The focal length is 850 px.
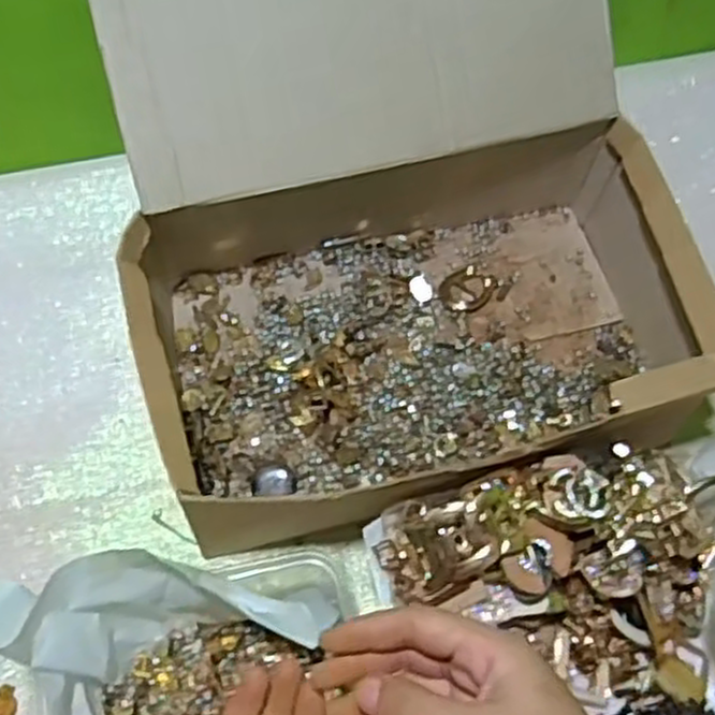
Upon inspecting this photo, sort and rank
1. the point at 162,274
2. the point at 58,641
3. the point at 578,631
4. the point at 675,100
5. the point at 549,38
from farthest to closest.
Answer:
the point at 675,100
the point at 162,274
the point at 549,38
the point at 578,631
the point at 58,641

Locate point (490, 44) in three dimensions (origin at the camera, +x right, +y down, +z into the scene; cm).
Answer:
(8.3, -19.7, 52.8)

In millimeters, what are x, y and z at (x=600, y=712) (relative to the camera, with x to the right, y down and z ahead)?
(136, 198, 479)

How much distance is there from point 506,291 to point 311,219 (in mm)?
149

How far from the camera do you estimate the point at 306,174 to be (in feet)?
1.732

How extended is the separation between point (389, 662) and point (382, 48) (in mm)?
361

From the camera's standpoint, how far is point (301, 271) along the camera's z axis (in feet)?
2.014

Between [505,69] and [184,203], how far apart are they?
21.8 cm

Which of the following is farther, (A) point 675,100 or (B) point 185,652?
(A) point 675,100

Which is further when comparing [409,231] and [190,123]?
[409,231]

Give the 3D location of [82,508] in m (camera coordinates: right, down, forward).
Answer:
(-0.172, 0.094, 0.532)

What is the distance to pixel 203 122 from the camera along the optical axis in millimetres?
511

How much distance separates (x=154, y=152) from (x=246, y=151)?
5.6cm

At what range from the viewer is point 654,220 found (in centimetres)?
52.8

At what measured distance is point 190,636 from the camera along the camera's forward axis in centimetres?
46.4

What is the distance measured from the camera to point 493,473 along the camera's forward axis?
1.524 feet

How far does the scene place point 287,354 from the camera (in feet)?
1.868

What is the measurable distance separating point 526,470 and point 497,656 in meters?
0.151

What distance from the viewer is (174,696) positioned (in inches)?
17.02

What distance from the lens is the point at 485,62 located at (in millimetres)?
529

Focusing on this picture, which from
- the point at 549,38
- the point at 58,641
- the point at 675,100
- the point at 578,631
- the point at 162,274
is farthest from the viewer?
the point at 675,100

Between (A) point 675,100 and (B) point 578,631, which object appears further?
(A) point 675,100

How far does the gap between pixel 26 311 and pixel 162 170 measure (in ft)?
0.568
